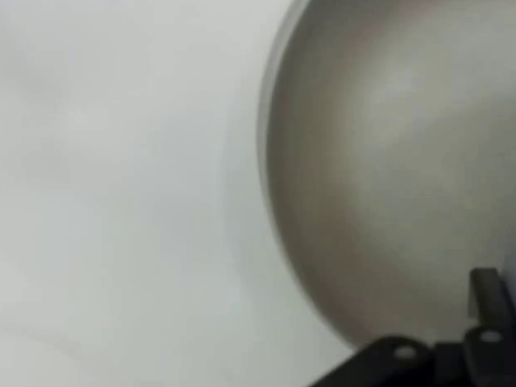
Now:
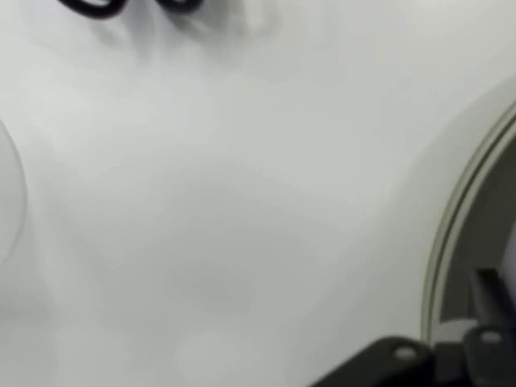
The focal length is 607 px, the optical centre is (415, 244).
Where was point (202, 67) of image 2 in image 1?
out of view
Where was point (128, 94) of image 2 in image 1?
out of view
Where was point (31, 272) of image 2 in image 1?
out of view
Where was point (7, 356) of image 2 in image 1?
out of view
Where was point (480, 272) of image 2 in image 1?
on the gripper
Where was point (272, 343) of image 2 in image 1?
[152, 130]
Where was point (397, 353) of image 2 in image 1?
on the gripper
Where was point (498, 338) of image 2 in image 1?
on the gripper
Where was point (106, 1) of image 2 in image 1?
out of view
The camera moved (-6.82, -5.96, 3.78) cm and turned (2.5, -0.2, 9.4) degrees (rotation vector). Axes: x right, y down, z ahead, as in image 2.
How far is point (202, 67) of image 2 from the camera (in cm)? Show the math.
Match in image 1: out of view, so can't triangulate
Depth ~ 21.6 cm
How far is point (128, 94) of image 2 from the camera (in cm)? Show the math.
Match in image 1: out of view, so can't triangulate
Depth ~ 21.4 cm
